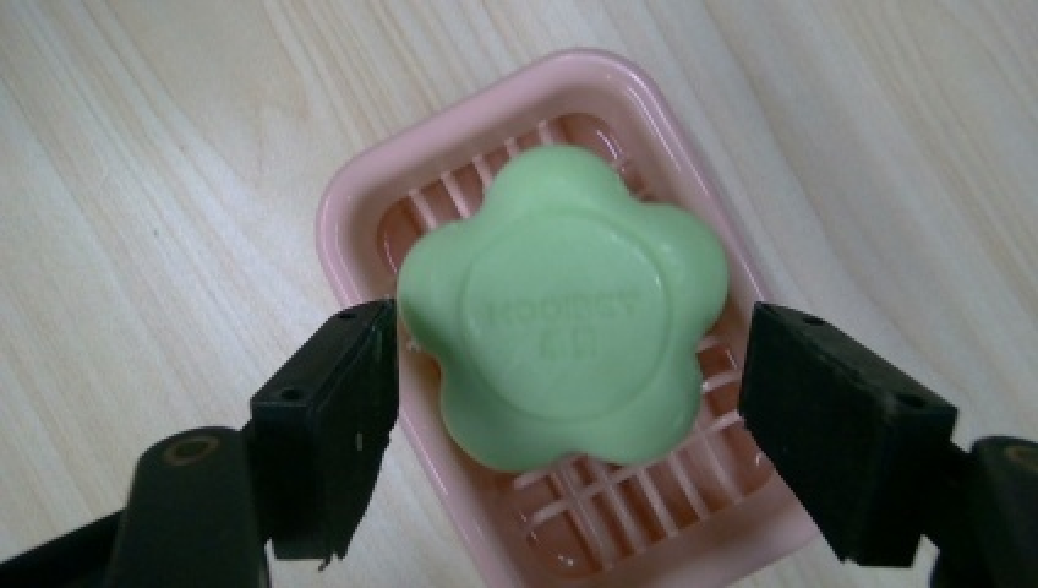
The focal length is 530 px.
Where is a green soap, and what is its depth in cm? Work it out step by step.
Position in the image: (564, 290)
Edges: (563, 148), (563, 454)
Size in pixels = 454 - 148 = 306 px
True size: about 5.7 cm
Distance from the camera = focal length * true size / size in pixels = 530 * 5.7 / 306 = 9.9 cm
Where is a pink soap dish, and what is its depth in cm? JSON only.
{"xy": [679, 520], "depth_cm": 12.9}
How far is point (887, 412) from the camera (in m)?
0.064
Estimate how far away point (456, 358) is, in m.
0.099
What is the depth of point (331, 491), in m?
0.068
